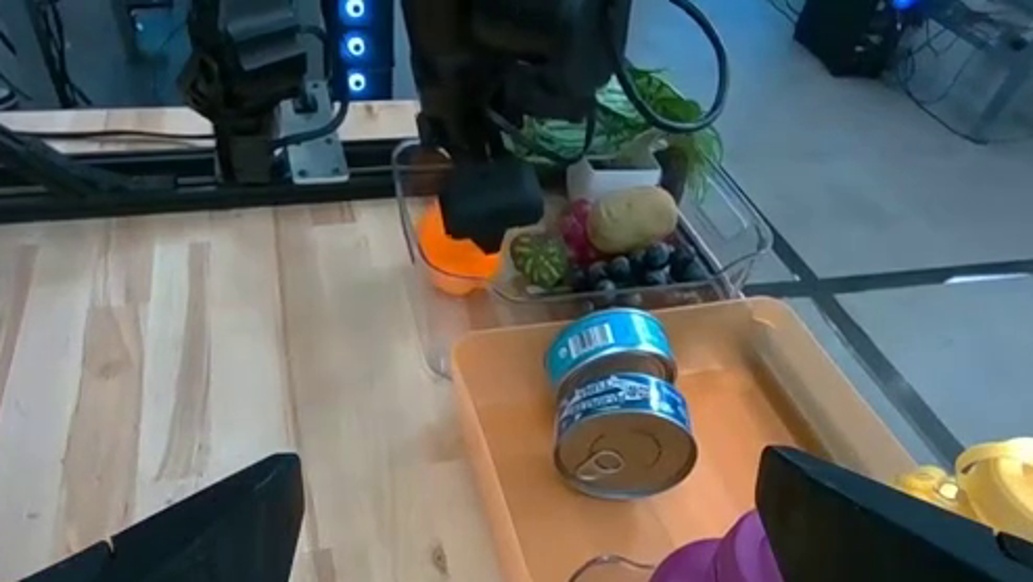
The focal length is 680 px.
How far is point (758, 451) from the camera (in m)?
0.482
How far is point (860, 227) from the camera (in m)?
2.274
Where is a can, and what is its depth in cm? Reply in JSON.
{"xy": [626, 451], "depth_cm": 41.3}
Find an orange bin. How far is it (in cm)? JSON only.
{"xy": [770, 396], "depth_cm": 51.3}
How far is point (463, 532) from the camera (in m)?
0.417
